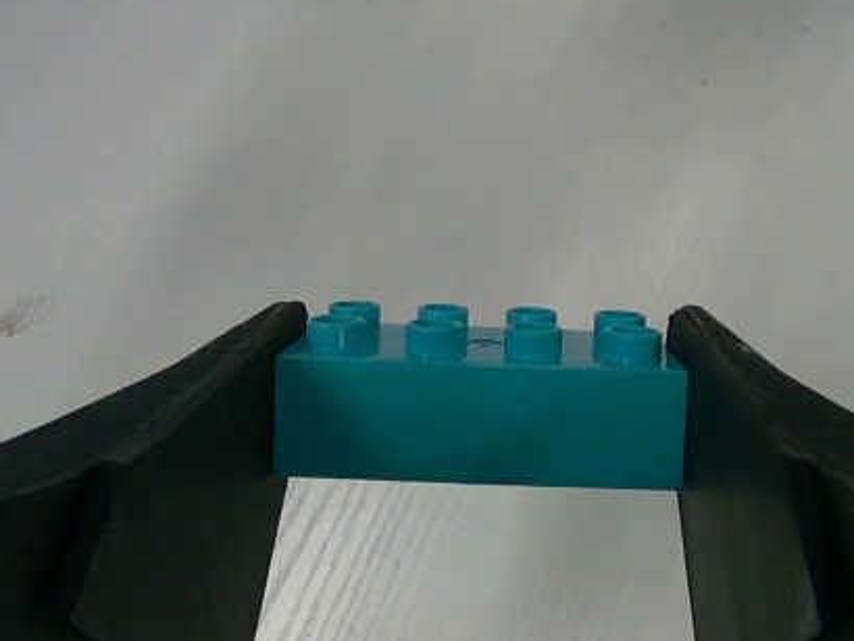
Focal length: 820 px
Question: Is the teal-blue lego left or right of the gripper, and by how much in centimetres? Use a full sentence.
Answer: The lateral move that lines the hand up with the teal-blue lego is 0.9cm right.

